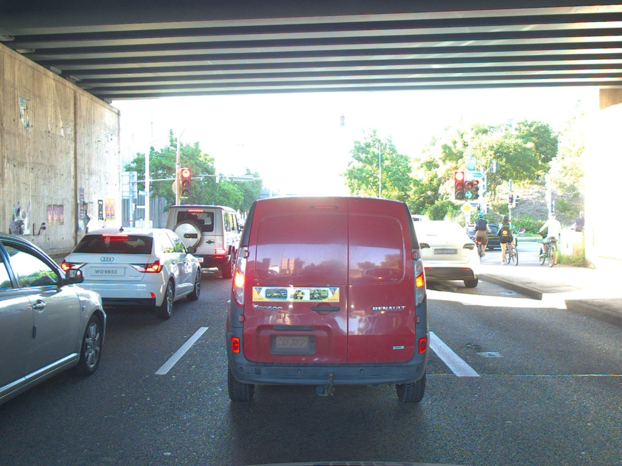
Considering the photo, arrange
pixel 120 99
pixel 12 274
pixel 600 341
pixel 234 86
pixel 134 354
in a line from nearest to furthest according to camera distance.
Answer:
pixel 12 274
pixel 134 354
pixel 600 341
pixel 234 86
pixel 120 99

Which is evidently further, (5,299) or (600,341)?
(600,341)

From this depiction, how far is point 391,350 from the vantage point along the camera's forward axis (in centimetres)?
505

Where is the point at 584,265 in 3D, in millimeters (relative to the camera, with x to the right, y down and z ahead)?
(8568, 985, 19415)

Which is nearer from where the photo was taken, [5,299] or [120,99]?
[5,299]

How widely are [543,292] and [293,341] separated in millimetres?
9959

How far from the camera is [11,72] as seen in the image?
13017mm

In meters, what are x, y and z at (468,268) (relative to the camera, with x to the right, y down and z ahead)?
(3.75, 0.82, 14.86)

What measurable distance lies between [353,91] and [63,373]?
1426 centimetres

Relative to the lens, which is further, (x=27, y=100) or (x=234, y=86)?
(x=234, y=86)

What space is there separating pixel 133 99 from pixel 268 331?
16.5 metres

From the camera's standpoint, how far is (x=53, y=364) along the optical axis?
217 inches

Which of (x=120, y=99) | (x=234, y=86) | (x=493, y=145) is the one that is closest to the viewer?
(x=234, y=86)

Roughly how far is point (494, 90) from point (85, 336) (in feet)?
49.9

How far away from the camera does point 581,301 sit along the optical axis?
38.8ft

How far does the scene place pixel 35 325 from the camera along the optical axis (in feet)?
16.5

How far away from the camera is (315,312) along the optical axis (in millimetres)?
5059

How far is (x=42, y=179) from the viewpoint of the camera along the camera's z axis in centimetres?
1452

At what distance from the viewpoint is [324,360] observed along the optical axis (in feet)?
16.5

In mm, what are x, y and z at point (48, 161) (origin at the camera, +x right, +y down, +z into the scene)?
(-6124, -1594, 14832)

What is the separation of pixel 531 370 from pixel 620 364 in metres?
1.14

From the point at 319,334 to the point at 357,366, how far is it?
38 cm

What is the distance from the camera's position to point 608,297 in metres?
12.0
